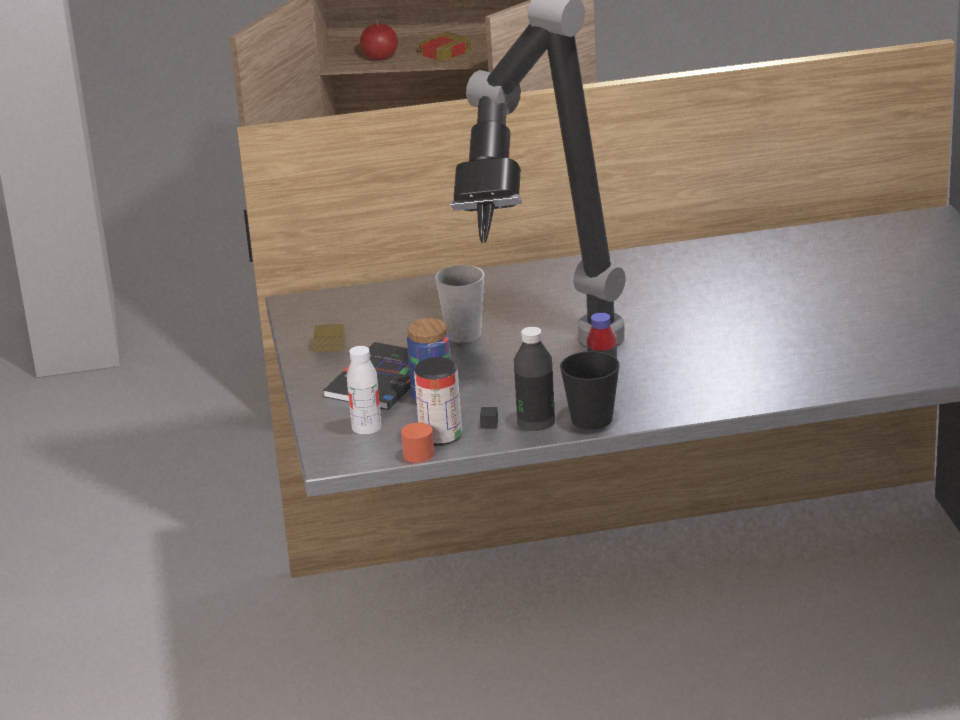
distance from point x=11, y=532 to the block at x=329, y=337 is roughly 1.11 m
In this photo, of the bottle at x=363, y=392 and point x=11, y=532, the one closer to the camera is the bottle at x=363, y=392.
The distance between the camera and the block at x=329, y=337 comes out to 3.62 m.
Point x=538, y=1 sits 3.27 m from the camera.
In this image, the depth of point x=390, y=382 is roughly 3.50 m.
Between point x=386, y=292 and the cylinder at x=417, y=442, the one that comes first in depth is the cylinder at x=417, y=442.
